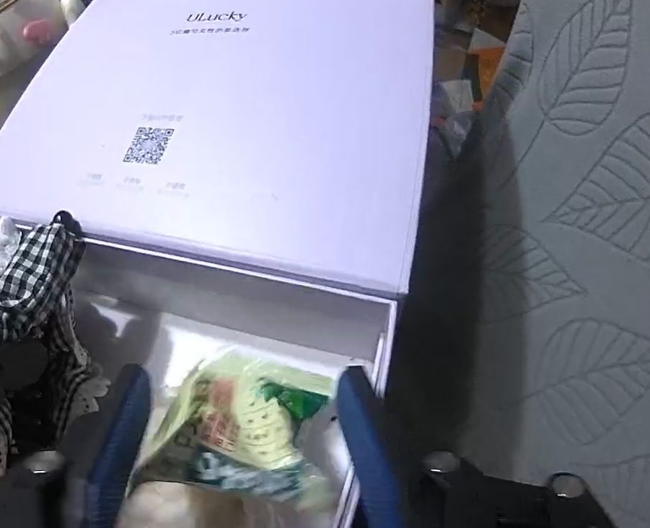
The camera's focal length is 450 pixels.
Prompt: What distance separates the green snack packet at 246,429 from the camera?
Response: Around 143 mm.

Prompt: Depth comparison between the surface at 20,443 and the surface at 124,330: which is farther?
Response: The surface at 124,330.

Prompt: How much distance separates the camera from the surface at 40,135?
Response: Around 185 mm.

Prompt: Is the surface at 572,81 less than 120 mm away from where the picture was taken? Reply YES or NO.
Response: NO.

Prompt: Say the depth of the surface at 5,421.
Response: Around 129 mm.

